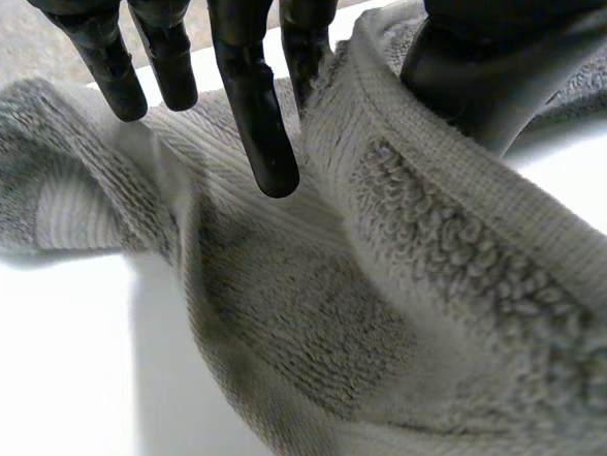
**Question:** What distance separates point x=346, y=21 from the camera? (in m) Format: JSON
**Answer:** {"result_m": 0.612}

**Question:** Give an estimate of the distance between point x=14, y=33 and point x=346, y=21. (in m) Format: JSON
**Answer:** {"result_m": 0.468}

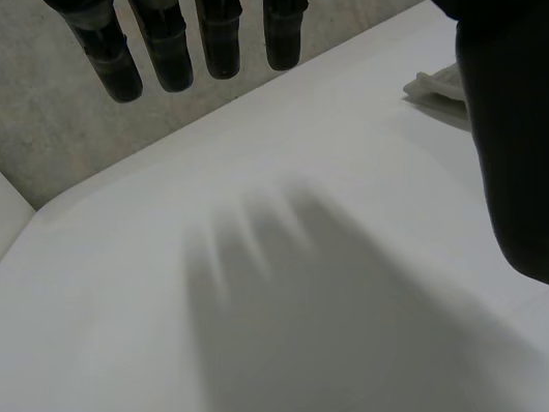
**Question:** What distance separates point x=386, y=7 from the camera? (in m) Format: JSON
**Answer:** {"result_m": 0.617}

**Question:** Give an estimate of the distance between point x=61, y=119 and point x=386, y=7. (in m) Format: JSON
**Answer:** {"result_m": 0.507}

